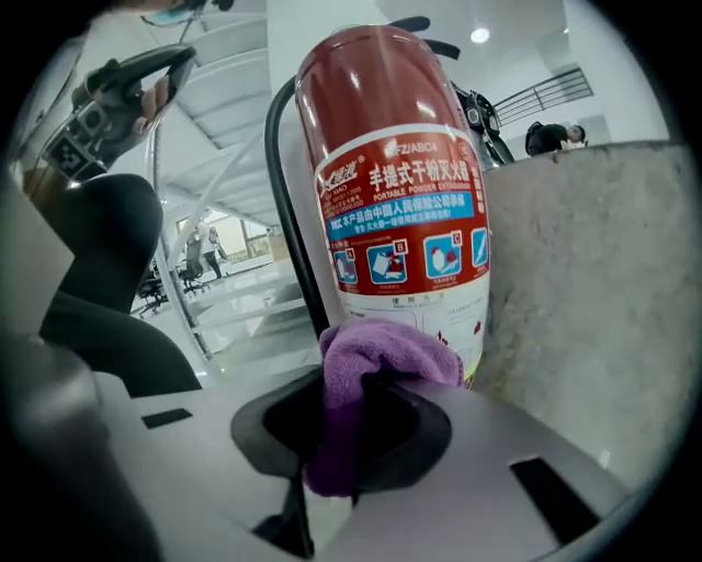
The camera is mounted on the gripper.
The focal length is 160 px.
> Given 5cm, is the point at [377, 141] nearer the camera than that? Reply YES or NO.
NO
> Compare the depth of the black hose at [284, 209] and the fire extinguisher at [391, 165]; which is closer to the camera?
The fire extinguisher
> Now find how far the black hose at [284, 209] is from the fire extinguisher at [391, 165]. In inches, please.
3.3in
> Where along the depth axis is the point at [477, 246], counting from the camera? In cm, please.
7.2cm
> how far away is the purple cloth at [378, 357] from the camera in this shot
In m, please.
0.087m
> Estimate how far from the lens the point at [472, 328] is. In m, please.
0.084m
